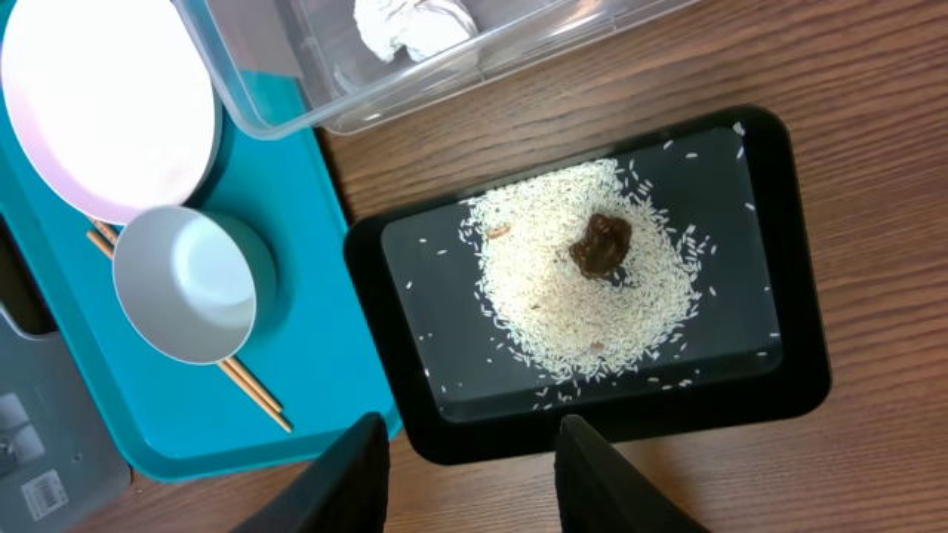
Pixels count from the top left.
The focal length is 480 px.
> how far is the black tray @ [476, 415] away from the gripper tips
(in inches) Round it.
11 in
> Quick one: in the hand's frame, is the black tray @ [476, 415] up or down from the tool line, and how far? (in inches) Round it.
7 in down
